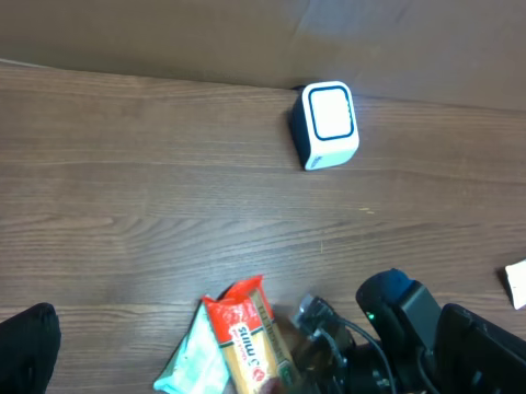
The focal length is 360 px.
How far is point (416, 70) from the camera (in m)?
0.637
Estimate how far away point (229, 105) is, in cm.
62.8
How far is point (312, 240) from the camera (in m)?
0.572
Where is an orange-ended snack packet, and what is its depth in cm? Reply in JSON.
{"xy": [241, 315], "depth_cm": 47.7}
